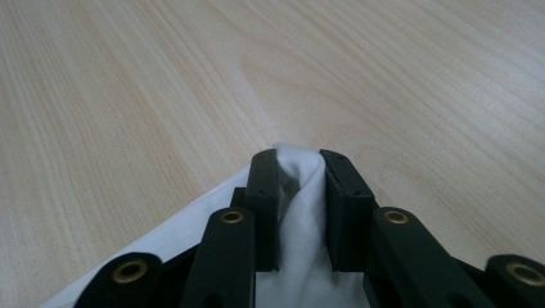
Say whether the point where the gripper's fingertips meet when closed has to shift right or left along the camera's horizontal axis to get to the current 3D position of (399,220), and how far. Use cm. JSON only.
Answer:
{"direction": "right", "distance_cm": 2.4}

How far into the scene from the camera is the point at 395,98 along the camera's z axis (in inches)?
5.41

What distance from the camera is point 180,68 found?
0.148 meters

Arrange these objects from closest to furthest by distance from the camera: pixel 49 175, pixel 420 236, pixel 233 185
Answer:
1. pixel 420 236
2. pixel 233 185
3. pixel 49 175

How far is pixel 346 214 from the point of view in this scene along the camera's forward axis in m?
0.076

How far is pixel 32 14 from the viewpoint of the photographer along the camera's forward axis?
0.169m

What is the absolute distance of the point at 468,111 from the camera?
13.4 centimetres

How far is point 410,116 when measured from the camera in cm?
13.3

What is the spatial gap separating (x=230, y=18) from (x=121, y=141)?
9.4 centimetres

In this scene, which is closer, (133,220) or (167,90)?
(133,220)

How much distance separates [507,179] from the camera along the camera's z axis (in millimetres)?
119

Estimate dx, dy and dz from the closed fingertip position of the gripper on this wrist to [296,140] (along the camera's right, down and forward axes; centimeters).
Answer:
(0.2, -1.5, 1.4)

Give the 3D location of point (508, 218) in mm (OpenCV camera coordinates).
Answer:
(95, 26, 111)

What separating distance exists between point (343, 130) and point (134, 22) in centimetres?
13.8

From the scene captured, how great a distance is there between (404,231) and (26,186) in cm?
14.8

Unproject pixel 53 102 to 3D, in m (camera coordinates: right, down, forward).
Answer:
(-0.110, -0.027, 0.140)

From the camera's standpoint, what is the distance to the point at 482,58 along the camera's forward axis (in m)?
0.150

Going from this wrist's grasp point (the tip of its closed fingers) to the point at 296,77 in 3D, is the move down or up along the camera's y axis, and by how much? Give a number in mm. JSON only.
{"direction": "up", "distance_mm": 48}

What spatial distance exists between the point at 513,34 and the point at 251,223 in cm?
19.0

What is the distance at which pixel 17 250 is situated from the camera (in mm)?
109

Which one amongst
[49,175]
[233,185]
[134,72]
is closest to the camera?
[233,185]

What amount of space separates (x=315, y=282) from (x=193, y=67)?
12.0 centimetres

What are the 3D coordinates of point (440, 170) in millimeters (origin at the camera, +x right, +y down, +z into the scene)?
(73, 7, 120)

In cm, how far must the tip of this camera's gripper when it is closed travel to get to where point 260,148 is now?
2.2

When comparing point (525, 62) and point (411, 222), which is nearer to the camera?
point (411, 222)

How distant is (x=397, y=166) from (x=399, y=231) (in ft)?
0.205

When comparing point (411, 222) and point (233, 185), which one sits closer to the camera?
point (411, 222)
